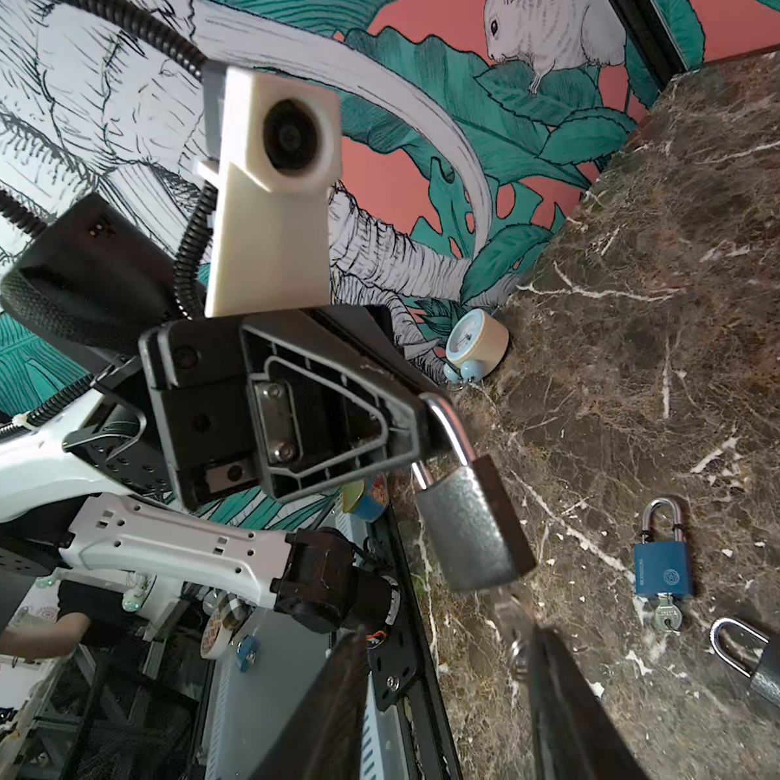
Query: In a left-right mirrored copy of the photo, which side of the blue padlock located at <662, 567> is the grey padlock located at <473, 533> on, right or left?
Result: right
Query: Putting the blue padlock located at <662, 567> and the grey padlock located at <473, 533> in a lunchbox without changing their sideways order in the image, on which side does the blue padlock located at <662, 567> end up: right or left?
Result: right
Query: If a depth map placed the blue padlock located at <662, 567> at the distance where the grey padlock located at <473, 533> really is, would the mapped distance for the blue padlock located at <662, 567> be too high or too low?
Result: too low
